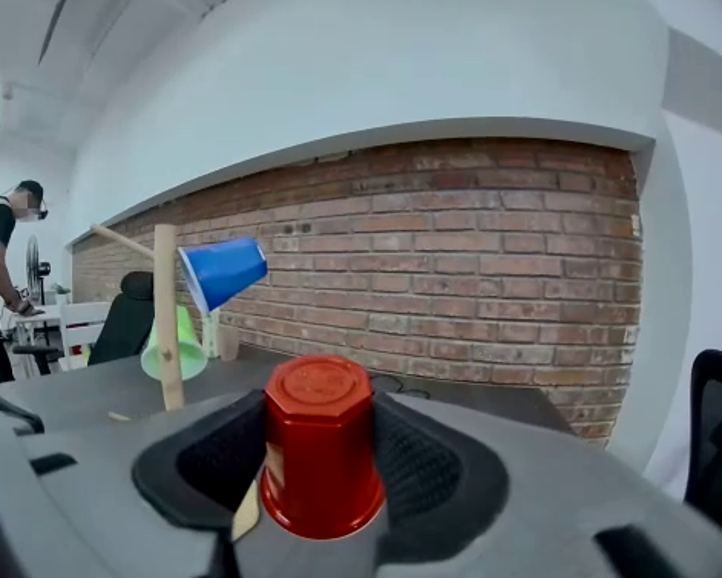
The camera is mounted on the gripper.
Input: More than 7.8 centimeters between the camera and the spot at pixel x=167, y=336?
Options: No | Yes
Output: Yes
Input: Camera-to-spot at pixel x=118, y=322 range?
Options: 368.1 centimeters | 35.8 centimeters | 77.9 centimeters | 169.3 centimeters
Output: 77.9 centimeters
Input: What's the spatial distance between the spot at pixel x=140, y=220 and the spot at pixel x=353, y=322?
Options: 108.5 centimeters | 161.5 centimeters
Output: 161.5 centimeters
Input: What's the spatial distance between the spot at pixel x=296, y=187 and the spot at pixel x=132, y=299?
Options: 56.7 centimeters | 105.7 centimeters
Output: 105.7 centimeters
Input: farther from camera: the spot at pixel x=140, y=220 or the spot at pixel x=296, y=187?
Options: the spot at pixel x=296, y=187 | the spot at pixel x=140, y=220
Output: the spot at pixel x=140, y=220
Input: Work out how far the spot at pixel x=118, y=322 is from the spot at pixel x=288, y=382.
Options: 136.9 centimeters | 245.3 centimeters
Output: 136.9 centimeters
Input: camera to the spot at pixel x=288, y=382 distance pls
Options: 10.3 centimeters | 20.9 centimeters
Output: 10.3 centimeters
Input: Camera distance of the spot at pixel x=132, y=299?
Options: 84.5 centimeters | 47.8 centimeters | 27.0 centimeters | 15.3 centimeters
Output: 84.5 centimeters
